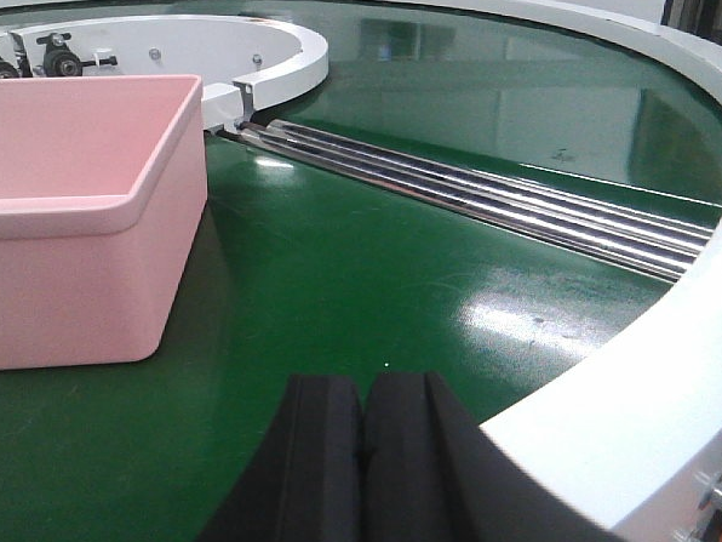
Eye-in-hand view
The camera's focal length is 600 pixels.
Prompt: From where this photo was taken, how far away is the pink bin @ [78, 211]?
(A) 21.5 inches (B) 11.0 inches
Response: (B)

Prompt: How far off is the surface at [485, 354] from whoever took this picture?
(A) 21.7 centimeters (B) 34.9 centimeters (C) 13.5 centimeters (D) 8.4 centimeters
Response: (B)

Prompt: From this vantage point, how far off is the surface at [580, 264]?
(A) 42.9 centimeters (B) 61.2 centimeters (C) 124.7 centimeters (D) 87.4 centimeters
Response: (A)

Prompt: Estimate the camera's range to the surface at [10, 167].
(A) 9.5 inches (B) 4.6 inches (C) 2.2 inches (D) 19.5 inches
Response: (D)

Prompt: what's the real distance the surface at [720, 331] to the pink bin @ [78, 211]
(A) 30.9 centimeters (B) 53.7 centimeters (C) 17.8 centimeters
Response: (A)

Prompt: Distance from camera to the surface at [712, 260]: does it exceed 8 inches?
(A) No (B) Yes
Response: (B)

